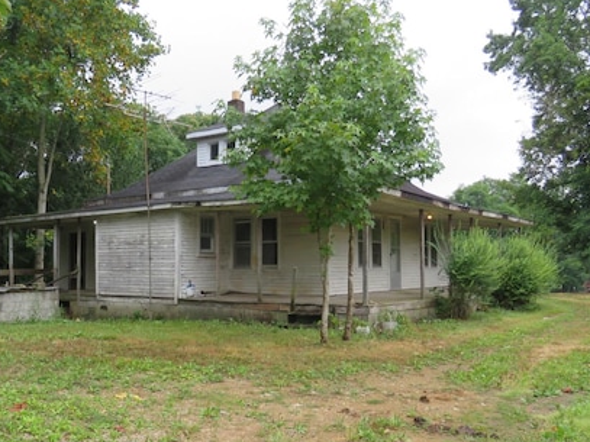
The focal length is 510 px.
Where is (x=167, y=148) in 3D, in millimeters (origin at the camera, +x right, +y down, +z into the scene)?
(-6531, -3654, 25813)

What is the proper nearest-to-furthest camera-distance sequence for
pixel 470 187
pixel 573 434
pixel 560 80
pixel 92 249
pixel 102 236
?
1. pixel 573 434
2. pixel 102 236
3. pixel 92 249
4. pixel 560 80
5. pixel 470 187

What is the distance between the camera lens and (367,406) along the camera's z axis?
16.1 ft

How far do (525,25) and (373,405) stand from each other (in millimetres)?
30696

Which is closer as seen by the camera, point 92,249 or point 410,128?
point 410,128

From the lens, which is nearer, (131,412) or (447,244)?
(131,412)

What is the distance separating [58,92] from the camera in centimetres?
1515

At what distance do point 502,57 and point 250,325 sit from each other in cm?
2570

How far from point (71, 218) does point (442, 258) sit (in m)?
9.73

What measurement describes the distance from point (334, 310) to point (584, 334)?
4812 mm

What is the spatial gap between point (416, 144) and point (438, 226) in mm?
9015

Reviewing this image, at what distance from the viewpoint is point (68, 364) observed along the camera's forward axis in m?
6.38

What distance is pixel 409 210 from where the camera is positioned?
14.8 metres

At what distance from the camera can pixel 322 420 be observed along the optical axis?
4.35 m

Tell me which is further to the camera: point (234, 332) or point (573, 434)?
point (234, 332)

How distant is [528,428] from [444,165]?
4.86 meters

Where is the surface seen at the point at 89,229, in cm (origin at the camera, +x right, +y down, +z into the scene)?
(-664, 28, 1588)

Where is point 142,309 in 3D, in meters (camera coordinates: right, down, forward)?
(-3.80, 2.21, 12.26)

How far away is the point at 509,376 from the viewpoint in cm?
639

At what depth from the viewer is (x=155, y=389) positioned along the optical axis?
5.28 metres

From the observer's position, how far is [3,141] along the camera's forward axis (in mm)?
17919

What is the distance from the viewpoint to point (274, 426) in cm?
412

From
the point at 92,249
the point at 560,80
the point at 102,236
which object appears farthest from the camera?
the point at 560,80
